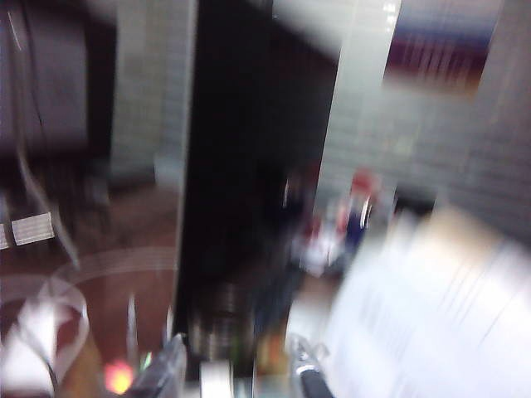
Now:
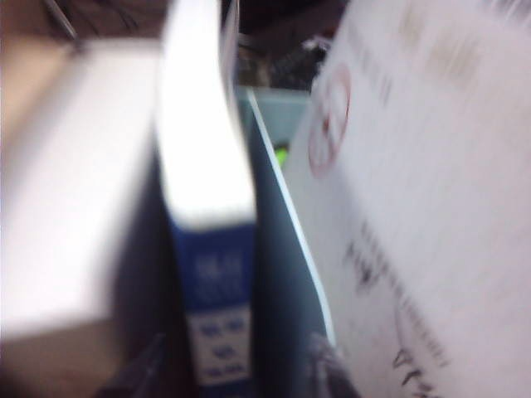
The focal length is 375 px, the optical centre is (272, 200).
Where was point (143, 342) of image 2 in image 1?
on the gripper
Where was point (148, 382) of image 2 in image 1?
on the gripper
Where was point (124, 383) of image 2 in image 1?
on the gripper
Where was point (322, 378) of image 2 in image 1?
on the gripper
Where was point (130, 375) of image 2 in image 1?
on the gripper
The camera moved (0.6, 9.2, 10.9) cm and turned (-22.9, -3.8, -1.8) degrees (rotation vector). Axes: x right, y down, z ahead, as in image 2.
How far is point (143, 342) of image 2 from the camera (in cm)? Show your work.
In image 1: it moves with the camera, so can't triangulate
Depth by eye ~ 9.1 cm
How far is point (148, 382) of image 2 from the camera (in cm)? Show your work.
In image 1: it moves with the camera, so can't triangulate
Depth by eye ~ 8.1 cm
